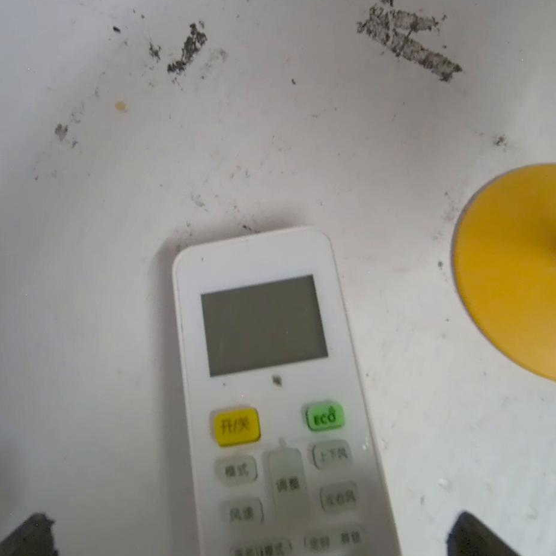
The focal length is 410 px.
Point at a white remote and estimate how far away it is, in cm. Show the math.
Position in the image: (272, 424)
Endpoints: (191, 463), (375, 445)
Apparent span = √((375 - 191)² + (463 - 445)²) = 185 px
Real span ≈ 5.3 cm
Depth = focal length · real span / apparent span = 410 · 5.3 / 185 = 11.7 cm
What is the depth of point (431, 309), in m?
0.140
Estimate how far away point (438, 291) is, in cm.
14.1
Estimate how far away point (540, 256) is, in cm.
13.8
